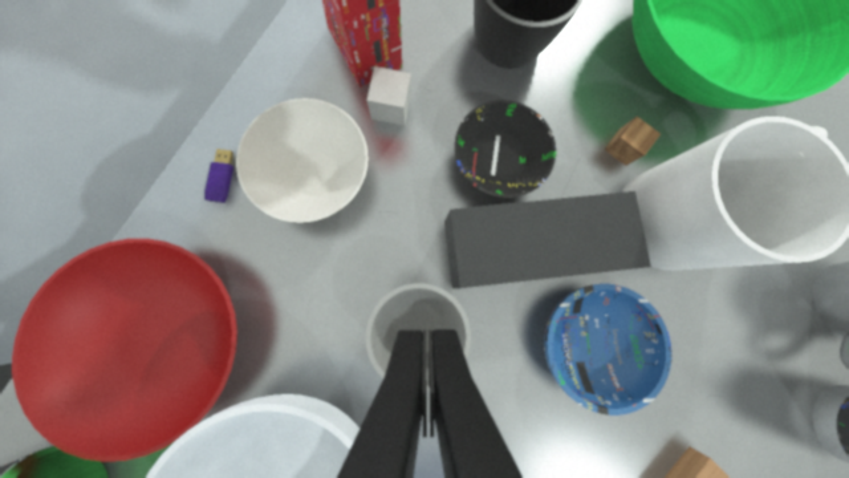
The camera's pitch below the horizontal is 81 degrees.
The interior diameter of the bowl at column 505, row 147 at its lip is 7.7 centimetres.
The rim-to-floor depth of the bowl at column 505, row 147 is 2.0 centimetres.
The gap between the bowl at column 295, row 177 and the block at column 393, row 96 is 2.2 centimetres.
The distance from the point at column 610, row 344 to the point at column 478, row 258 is 13.8 centimetres.
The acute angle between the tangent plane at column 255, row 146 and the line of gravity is 34 degrees.
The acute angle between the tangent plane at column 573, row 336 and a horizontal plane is 1 degree.
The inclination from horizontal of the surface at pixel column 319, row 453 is 0 degrees.
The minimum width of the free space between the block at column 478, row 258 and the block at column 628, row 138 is 4.4 centimetres.
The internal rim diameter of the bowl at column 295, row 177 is 9.2 centimetres.
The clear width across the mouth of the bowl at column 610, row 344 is 8.3 centimetres.
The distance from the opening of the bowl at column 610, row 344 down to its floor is 2.6 centimetres.
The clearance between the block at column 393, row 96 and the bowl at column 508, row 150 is 4.5 centimetres.
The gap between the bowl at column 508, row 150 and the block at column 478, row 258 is 0.8 centimetres.
